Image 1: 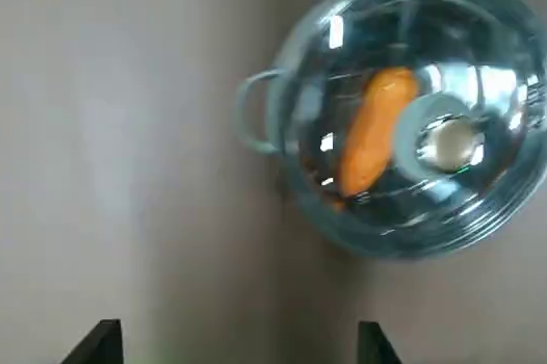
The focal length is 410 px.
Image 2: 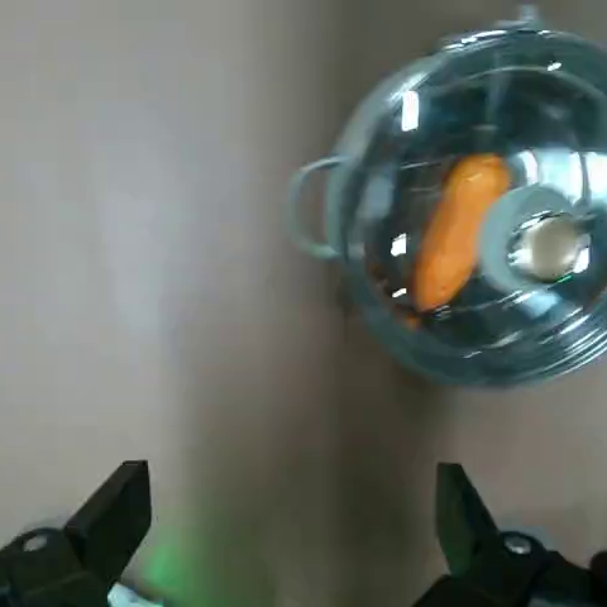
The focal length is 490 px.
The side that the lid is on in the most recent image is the right.
